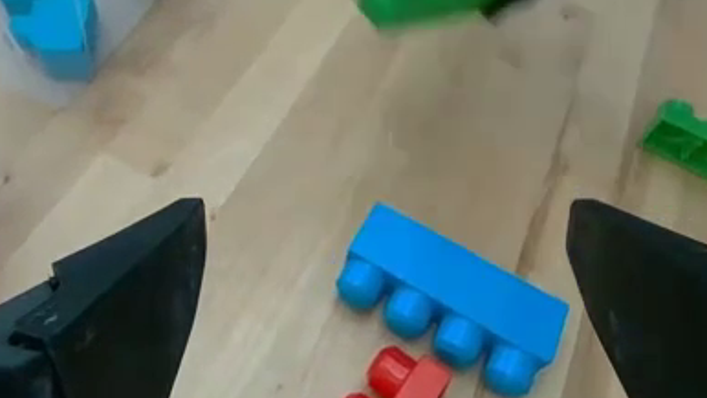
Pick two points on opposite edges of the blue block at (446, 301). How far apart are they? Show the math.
Real size ~ 12.8 cm
Endpoints: (350, 249), (552, 360)
Size in pixels = sqrt((552 - 350)**2 + (360 - 249)**2) = 230 px
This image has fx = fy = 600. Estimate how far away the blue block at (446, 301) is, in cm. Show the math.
Depth = focal length * real size / size in pixels = 600 * 12.8 / 230 = 33.4 cm
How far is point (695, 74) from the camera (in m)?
0.51
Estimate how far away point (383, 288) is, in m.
0.36
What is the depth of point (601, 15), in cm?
54.1
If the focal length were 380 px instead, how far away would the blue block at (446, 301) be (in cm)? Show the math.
Depth = focal length * real size / size in pixels = 380 * 12.8 / 230 = 21.1 cm
